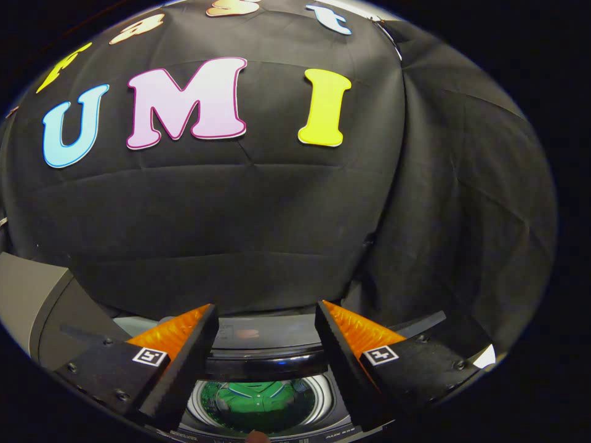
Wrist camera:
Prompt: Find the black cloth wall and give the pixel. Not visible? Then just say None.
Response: column 252, row 234

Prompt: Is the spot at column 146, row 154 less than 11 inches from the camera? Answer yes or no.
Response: no

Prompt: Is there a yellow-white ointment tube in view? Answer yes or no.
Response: no

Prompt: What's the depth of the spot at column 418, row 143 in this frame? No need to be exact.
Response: 23 inches

